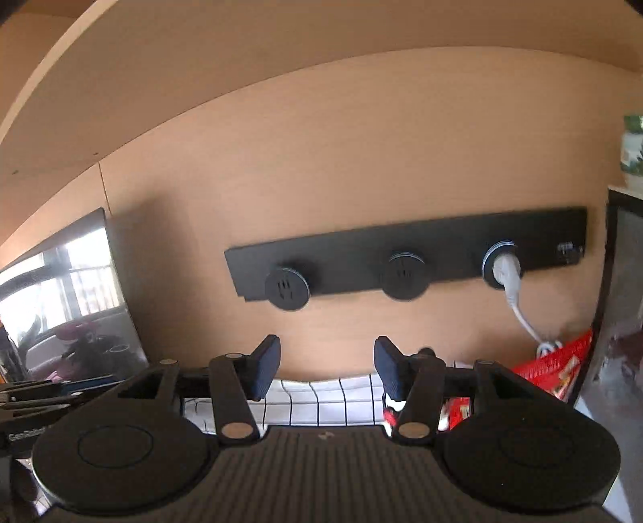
<question>whether the checked cloth at pixel (322, 402) is farther from the viewer than the spot at (224, 190)
Write 1 for yes and 0 for no.</question>
<answer>1</answer>
<question>whether the spot at (181, 331) is farther from the viewer than the spot at (534, 131)
Write 1 for yes and 0 for no.</question>
<answer>1</answer>
<question>whether the spot at (188, 355) is farther from the viewer than the spot at (324, 114)
Write 1 for yes and 0 for no.</question>
<answer>1</answer>
<question>whether the spot at (433, 408) is farther from the viewer than the spot at (418, 349)
Write 1 for yes and 0 for no.</question>
<answer>0</answer>
